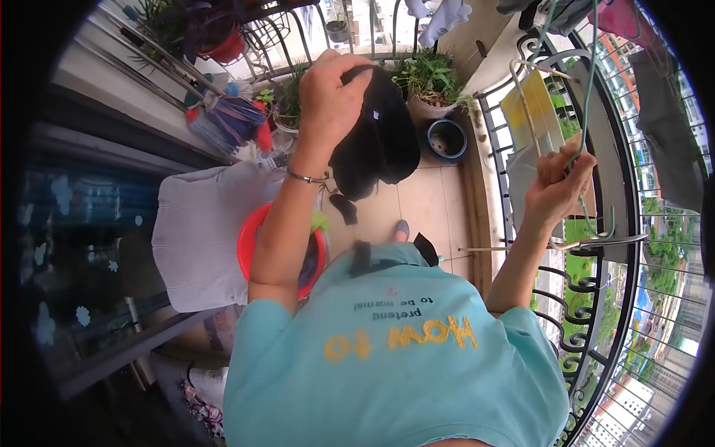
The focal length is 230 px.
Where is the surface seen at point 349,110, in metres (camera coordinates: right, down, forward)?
(-0.019, -0.114, 0.198)

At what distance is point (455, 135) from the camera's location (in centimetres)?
129.8

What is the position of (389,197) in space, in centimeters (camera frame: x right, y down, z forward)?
(12.8, -20.5, 145.6)

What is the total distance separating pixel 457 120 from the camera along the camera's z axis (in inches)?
48.76

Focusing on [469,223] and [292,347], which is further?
[469,223]

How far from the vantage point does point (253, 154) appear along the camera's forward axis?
4.512 feet

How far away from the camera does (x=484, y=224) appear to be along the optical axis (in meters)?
1.27

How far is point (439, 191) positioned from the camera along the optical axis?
4.725ft

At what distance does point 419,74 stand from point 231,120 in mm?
983

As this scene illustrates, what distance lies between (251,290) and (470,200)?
136.2 centimetres

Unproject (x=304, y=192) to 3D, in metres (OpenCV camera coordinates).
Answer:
(-0.070, -0.041, 0.240)

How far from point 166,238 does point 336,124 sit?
846 mm

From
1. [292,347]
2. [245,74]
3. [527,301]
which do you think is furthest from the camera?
[245,74]

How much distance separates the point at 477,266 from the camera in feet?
4.40

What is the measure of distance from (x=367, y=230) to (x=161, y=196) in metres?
1.17

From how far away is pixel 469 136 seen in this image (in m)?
1.24

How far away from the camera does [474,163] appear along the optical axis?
1.27 m

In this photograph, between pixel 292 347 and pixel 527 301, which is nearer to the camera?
pixel 292 347

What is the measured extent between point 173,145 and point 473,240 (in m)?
1.82

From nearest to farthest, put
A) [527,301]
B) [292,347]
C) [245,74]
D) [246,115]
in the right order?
[292,347]
[527,301]
[246,115]
[245,74]

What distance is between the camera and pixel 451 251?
1.44 m

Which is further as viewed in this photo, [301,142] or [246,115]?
[246,115]

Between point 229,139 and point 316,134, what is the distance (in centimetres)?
98.3
